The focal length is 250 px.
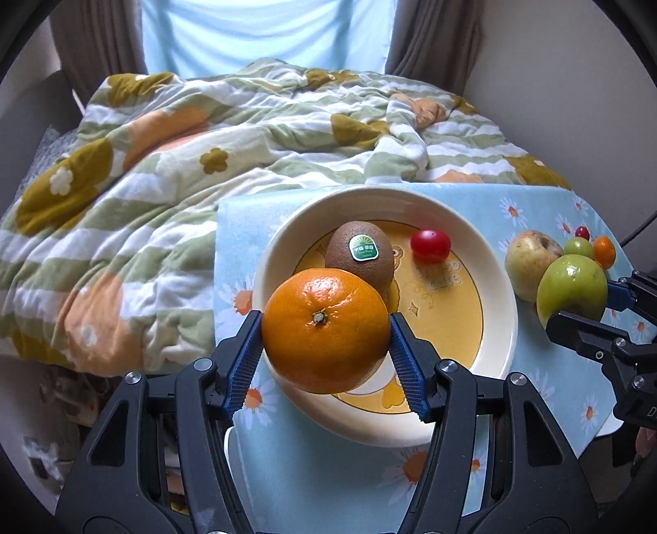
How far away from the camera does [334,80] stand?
2.779 feet

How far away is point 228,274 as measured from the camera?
0.195 m

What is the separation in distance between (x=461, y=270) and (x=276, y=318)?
17.9 centimetres

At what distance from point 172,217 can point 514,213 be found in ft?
1.985

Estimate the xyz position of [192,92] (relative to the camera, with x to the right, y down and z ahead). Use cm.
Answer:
(-36.5, -43.1, 51.7)

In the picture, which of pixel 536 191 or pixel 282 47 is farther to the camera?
pixel 282 47

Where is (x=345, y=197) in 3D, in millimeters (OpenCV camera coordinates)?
(16, -45, 206)

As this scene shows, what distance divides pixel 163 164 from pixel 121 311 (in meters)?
0.327

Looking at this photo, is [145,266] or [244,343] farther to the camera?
[145,266]

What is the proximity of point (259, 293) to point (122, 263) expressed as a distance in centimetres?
43.2

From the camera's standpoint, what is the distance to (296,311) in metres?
0.094

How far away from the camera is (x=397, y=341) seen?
96 millimetres

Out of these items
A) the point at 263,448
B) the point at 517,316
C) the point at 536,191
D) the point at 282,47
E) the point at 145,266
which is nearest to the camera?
the point at 263,448

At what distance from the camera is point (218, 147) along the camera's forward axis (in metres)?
0.505

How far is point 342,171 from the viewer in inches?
21.42

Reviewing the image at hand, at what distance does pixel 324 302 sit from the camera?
9.4cm

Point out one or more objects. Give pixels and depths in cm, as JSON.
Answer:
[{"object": "cream bowl", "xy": [499, 288], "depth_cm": 17.4}, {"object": "kiwi", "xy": [361, 257], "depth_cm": 16.3}, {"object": "red cherry tomato", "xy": [430, 245], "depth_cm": 19.3}]

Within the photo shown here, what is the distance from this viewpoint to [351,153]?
58.8cm
